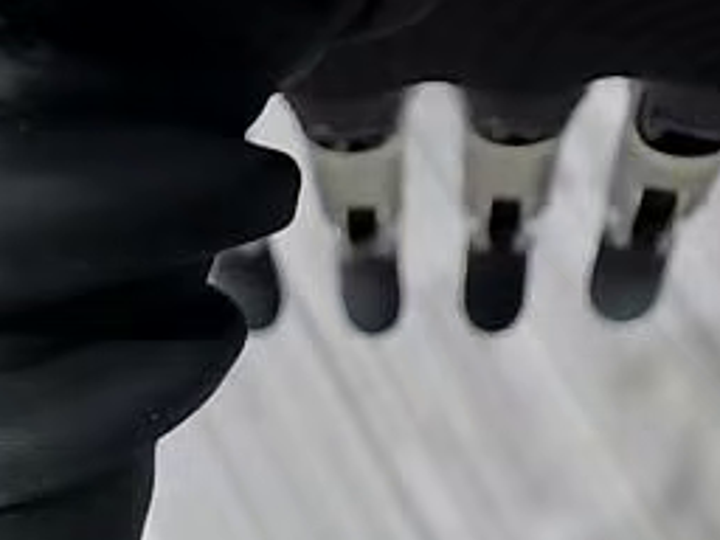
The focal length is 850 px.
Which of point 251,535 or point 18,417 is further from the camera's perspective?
point 251,535

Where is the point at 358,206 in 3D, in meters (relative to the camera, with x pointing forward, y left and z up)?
(0.146, 0.000, 0.010)

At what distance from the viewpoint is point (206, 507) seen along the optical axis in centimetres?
61.5

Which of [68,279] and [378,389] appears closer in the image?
[68,279]

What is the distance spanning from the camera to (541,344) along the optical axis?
0.574m

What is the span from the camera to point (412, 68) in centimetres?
10.1

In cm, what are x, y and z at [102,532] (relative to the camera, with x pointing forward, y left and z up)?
(6.6, 2.0, -2.1)

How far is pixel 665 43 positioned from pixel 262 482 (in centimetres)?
55.4

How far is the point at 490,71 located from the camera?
0.101 metres

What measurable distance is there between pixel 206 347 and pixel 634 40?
0.176 ft

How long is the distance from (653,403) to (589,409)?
4.1 centimetres

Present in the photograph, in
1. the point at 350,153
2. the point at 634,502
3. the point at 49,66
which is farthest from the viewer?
the point at 634,502

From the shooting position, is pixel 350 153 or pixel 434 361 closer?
pixel 350 153

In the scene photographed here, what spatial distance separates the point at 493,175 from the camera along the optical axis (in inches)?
5.68

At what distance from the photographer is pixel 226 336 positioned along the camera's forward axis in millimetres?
71

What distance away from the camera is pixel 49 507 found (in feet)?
0.199

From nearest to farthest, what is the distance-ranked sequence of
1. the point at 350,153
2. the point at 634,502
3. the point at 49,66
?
the point at 49,66, the point at 350,153, the point at 634,502

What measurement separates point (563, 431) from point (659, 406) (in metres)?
0.063

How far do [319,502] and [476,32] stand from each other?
53.7 cm

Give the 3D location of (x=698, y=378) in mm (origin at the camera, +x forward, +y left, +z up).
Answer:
(542, -219, -70)

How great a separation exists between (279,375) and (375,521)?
12.8cm

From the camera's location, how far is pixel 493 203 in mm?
151

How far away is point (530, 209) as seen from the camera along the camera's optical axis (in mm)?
165
